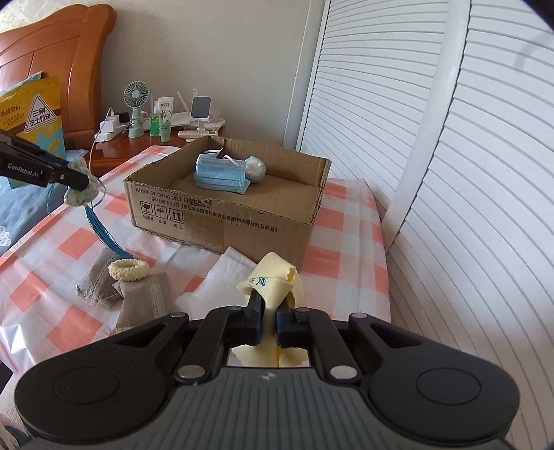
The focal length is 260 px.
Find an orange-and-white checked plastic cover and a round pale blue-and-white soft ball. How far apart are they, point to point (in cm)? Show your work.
Orange-and-white checked plastic cover: at (346, 242), depth ≈ 38.2 cm
Round pale blue-and-white soft ball: at (255, 169), depth ≈ 44.0 cm
Difference across the image ≈ 19.0 cm
Depth difference = 44.0 − 38.2 = 5.8 cm
Total distance = √(difference across the image² + depth difference²) = √(19.0² + 5.8²) = 19.9 cm
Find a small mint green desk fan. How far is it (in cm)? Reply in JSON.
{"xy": [137, 100], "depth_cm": 74.5}
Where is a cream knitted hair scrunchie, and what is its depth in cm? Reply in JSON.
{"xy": [129, 269], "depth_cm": 24.4}
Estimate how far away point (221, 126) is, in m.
0.93
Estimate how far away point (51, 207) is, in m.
0.54
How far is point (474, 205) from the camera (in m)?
0.26
